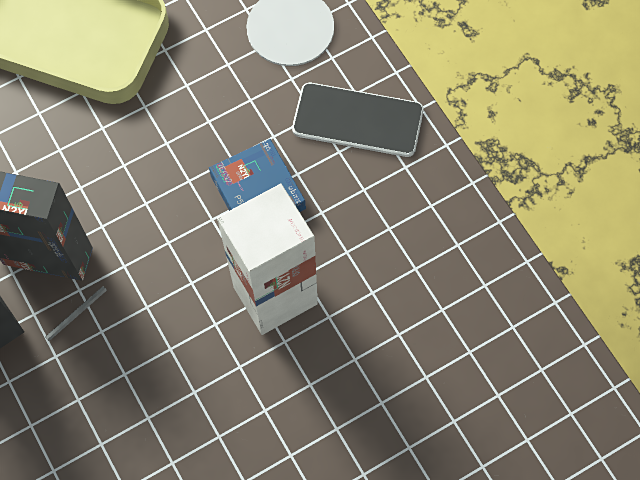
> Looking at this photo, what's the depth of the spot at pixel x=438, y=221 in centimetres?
about 136 centimetres
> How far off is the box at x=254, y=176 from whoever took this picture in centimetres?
about 136 centimetres
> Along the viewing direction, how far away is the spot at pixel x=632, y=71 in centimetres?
about 242 centimetres
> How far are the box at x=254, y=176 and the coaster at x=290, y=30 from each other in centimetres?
about 21 centimetres
